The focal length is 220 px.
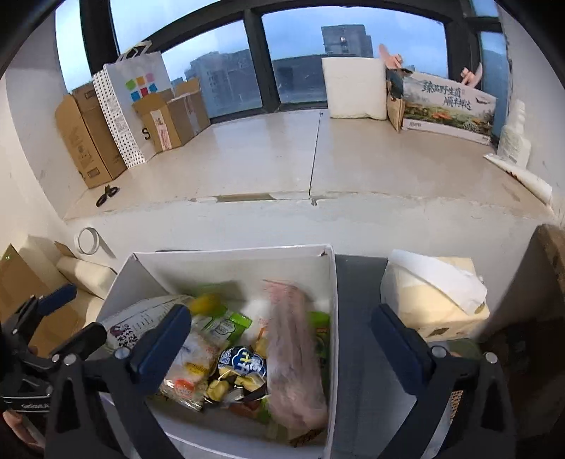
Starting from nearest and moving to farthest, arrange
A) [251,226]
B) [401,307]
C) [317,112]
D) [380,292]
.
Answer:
[401,307], [380,292], [251,226], [317,112]

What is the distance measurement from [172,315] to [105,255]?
74.5cm

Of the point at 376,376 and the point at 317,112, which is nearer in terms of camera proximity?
the point at 376,376

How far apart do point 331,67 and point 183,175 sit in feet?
1.460

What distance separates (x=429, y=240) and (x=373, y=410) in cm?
25.1

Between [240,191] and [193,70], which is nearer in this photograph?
[240,191]

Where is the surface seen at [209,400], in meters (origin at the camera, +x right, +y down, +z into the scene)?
(-0.075, 0.172, 0.184)

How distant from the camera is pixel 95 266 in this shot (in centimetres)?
64.6

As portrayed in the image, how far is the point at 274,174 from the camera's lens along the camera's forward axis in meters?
0.326

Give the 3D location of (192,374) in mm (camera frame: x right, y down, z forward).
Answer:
(-90, 136, 184)

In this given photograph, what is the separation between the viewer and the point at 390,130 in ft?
1.335

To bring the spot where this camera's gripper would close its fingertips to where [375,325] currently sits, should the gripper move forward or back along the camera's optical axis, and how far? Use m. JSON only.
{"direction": "back", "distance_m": 0.031}

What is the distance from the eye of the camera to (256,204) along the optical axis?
0.301 m

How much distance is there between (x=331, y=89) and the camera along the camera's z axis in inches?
17.37

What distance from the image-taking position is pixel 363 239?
0.309m

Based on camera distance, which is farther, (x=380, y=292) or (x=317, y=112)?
(x=317, y=112)

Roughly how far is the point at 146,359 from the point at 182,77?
963 millimetres

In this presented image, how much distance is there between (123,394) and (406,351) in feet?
0.331

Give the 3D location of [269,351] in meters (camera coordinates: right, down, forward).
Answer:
(-0.009, 0.104, 0.193)

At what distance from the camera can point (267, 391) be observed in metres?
0.182

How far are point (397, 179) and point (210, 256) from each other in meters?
0.273

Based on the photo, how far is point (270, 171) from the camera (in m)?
0.337

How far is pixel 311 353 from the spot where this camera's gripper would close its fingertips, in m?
0.099

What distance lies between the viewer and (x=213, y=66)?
582 mm

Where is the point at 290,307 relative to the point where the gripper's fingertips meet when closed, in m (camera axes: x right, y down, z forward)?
(0.012, 0.032, 0.098)

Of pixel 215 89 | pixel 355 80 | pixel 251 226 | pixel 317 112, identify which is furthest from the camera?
pixel 215 89

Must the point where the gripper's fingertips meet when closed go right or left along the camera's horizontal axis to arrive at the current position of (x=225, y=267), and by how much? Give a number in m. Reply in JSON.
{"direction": "left", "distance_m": 0.066}
